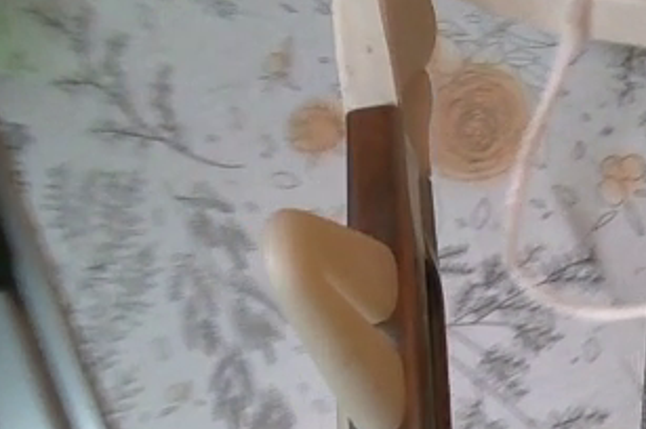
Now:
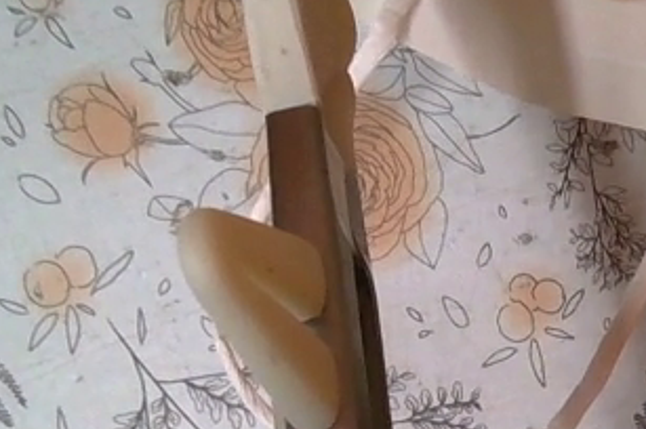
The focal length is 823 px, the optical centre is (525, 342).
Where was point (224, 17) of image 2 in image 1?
hidden
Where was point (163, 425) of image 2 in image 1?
hidden
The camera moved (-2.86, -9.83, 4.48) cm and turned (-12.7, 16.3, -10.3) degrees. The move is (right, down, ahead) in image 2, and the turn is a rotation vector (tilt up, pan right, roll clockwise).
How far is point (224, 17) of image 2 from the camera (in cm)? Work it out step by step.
Match in image 1: hidden, so can't triangulate
Depth: about 18.1 cm
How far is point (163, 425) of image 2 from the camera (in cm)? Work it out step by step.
Match in image 1: hidden, so can't triangulate
Depth: about 19.1 cm
